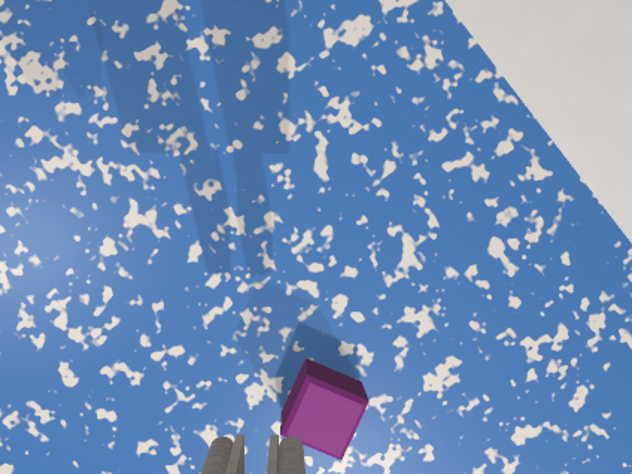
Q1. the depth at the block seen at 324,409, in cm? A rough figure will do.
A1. Approx. 15 centimetres.

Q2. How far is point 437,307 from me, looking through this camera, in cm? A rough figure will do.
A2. Approx. 17 centimetres.

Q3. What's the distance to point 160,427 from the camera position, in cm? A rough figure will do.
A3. Approx. 17 centimetres.

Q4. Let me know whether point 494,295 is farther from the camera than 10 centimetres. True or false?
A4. True.

